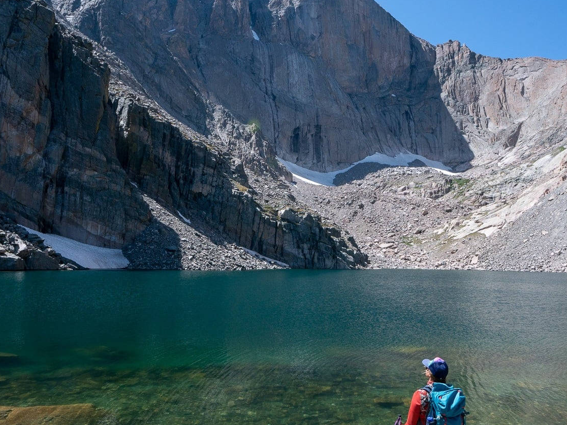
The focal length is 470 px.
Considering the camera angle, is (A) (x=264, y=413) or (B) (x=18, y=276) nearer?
(A) (x=264, y=413)

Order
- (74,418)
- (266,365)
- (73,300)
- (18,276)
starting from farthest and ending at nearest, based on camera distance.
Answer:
1. (18,276)
2. (73,300)
3. (266,365)
4. (74,418)

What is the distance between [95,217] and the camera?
67240mm

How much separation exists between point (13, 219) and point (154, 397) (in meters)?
53.3

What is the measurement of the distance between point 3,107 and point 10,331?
170 ft

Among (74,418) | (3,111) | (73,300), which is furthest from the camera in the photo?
(3,111)

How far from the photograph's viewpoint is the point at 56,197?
66048 mm

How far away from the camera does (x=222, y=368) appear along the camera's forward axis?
1623 cm

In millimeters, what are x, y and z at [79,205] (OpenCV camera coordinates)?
(-27772, -708, 66907)

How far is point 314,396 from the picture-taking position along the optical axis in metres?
13.3

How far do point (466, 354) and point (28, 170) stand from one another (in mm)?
61788

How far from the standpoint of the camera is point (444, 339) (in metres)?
21.4

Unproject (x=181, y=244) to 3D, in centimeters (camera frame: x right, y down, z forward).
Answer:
(-1494, 489, 7085)

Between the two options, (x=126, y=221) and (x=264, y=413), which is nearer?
(x=264, y=413)

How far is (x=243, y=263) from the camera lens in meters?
75.3

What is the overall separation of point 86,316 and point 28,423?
55.1 feet

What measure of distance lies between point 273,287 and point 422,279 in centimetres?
2461

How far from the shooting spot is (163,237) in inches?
2776

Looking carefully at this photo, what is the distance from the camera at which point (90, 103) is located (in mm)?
73615

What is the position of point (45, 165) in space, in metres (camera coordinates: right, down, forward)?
(-31.53, -6.02, 65.86)

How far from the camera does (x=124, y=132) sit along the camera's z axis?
80328mm

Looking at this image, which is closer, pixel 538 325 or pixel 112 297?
pixel 538 325

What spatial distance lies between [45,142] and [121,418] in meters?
64.6
